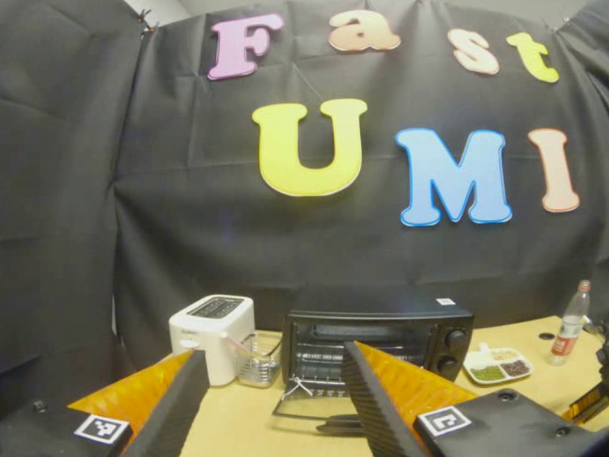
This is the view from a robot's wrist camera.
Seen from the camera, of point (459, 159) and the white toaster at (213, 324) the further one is point (459, 159).
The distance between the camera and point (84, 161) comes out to 0.711m.
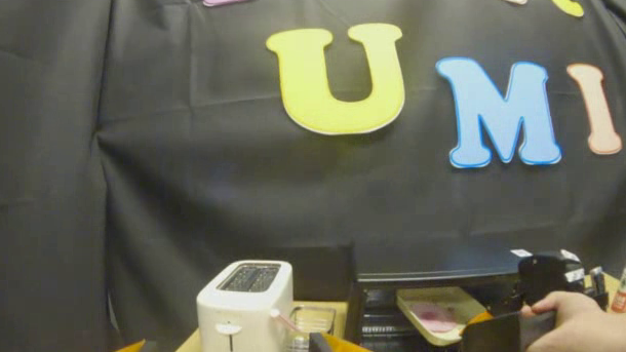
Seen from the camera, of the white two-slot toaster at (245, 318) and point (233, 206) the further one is point (233, 206).
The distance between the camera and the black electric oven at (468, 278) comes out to 0.441m.
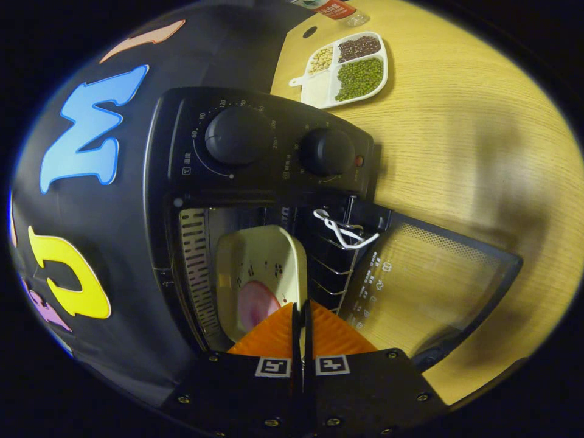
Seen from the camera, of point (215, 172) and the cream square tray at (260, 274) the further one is the cream square tray at (260, 274).
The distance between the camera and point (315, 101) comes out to 0.222m.
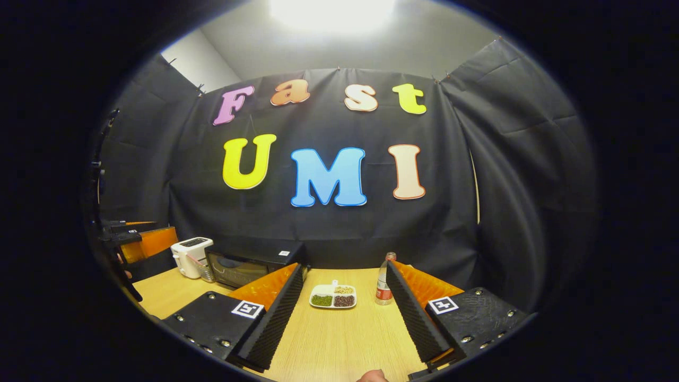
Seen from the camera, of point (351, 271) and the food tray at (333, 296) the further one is point (351, 271).
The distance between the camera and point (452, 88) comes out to 0.695m.
